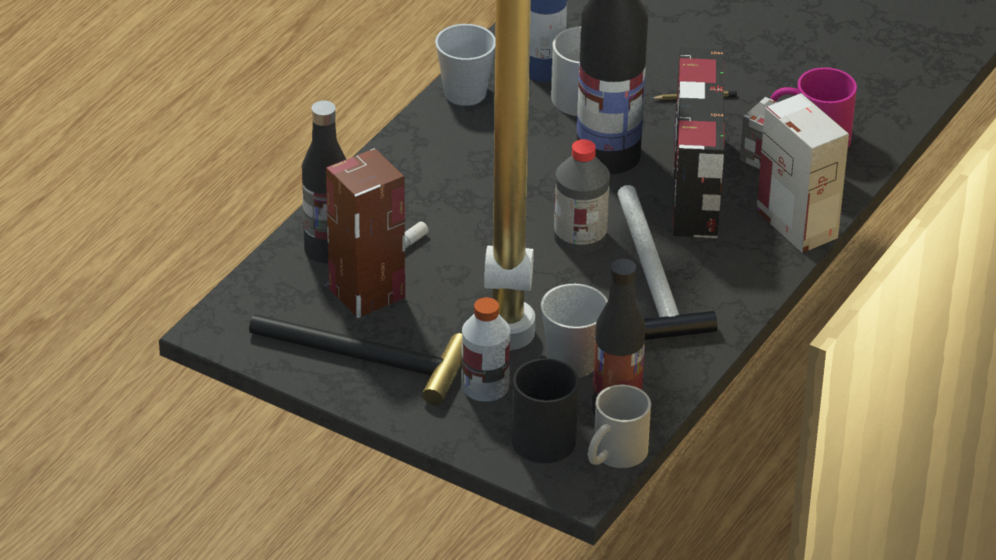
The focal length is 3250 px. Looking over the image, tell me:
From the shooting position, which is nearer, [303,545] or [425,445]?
[425,445]

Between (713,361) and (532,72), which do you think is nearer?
(713,361)

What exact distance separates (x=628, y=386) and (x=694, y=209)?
1.288ft

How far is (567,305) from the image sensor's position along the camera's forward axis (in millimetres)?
4076

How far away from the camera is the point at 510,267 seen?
4031 mm

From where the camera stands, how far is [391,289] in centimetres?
415.7

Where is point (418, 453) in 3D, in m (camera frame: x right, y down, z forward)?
(-0.097, 0.211, 3.965)

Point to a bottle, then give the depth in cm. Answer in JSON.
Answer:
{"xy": [619, 334], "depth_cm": 391.1}

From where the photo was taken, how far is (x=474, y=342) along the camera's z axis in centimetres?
397.8

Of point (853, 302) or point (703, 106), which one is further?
point (703, 106)

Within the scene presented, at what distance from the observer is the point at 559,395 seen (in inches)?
156.51

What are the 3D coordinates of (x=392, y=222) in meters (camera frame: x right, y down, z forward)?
(-0.132, -0.073, 4.087)

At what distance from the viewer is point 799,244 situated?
426.1 centimetres

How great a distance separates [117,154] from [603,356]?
1.760 m

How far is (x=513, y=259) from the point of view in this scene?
4.024 m

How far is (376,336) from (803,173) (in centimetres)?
59.0

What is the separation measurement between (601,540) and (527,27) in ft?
4.058

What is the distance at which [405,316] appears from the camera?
4.155m

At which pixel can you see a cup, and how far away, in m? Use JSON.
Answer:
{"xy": [465, 62], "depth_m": 4.434}
